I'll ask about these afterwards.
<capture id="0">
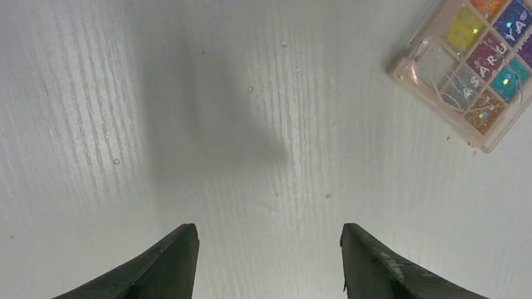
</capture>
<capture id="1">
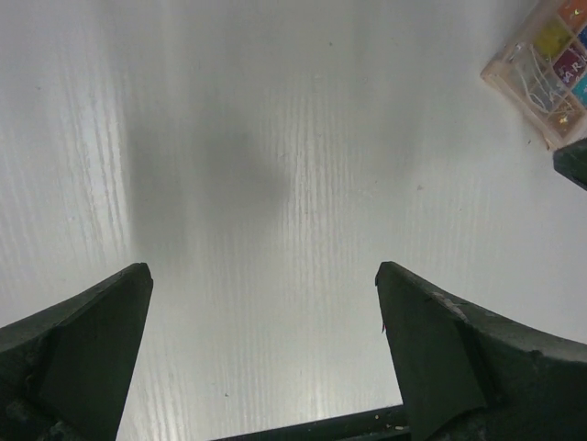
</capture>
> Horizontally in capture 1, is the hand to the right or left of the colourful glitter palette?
left
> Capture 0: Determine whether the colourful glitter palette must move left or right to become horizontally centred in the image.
left
